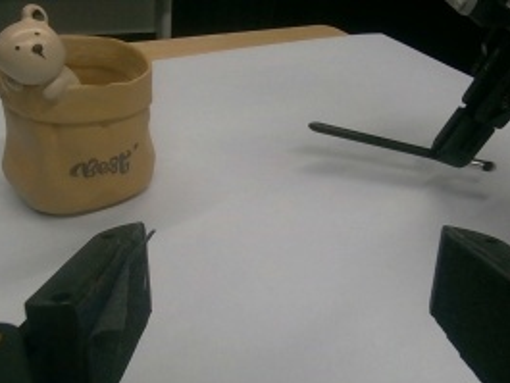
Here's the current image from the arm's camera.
How wide does the tan sack-shaped pot measure? roughly 2.9 inches
